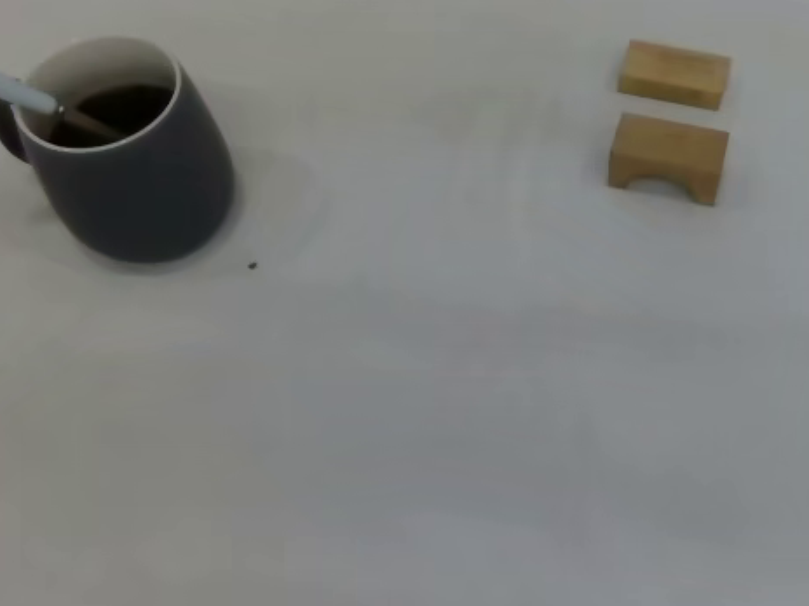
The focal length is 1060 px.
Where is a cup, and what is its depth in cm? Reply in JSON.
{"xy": [136, 178], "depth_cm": 51.6}
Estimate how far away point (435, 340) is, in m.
0.55
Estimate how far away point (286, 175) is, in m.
0.60
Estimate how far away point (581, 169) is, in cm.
60.2
